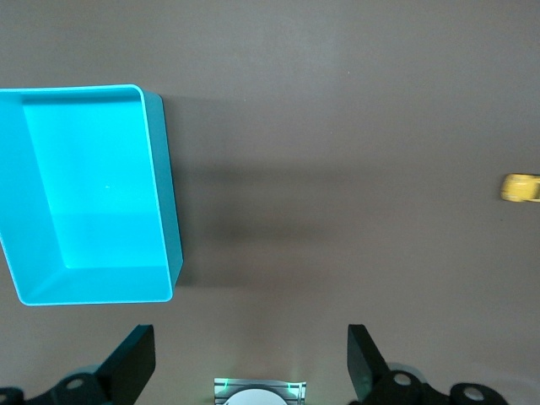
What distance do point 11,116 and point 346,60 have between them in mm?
512

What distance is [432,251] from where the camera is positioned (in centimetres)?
59.8

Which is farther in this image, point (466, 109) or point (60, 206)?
point (60, 206)

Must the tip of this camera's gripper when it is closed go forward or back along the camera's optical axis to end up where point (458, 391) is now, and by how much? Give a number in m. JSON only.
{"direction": "back", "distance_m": 0.068}

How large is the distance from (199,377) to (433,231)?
560 mm

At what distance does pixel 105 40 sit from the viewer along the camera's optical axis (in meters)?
0.48

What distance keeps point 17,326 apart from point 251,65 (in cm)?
67.7

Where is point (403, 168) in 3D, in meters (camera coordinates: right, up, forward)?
(0.220, 0.063, 0.547)

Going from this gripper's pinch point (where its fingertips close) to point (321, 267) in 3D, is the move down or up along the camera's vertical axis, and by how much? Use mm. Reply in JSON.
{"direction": "down", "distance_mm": 51}

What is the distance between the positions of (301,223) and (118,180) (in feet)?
1.05

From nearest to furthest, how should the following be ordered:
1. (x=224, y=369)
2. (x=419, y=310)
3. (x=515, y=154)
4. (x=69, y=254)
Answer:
(x=515, y=154) < (x=69, y=254) < (x=419, y=310) < (x=224, y=369)

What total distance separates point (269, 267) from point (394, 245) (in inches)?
9.12

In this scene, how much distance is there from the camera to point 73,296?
0.52 meters

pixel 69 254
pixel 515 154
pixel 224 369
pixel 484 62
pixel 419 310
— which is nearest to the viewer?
pixel 484 62

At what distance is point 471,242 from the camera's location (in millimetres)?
593

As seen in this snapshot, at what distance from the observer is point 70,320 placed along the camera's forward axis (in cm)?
64.5

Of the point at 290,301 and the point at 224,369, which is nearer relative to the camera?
the point at 290,301

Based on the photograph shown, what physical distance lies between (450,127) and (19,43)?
67.6 cm

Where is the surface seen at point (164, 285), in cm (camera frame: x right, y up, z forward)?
(-18.1, -13.3, 54.4)

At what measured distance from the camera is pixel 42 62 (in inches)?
19.36

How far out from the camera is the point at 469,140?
53.3cm

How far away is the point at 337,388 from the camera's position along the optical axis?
0.71 m

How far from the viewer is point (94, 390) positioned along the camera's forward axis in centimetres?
10.0

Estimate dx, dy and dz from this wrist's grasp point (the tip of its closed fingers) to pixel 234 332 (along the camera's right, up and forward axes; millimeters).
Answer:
(-65, -191, 491)

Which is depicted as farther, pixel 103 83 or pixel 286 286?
pixel 286 286

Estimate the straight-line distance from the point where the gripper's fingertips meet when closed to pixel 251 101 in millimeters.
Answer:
415

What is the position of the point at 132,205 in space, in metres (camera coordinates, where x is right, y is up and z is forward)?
(-0.242, 0.001, 0.565)
